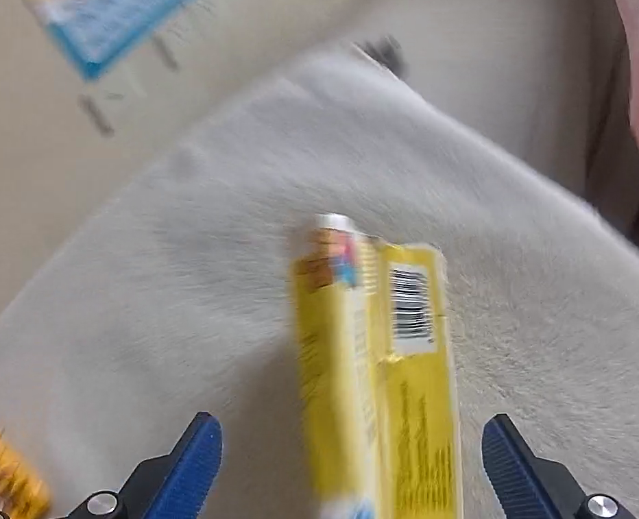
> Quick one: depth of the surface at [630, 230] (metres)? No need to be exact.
about 0.32 meters
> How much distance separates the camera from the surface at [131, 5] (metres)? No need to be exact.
about 0.55 meters
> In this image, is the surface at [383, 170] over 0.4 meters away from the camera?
no
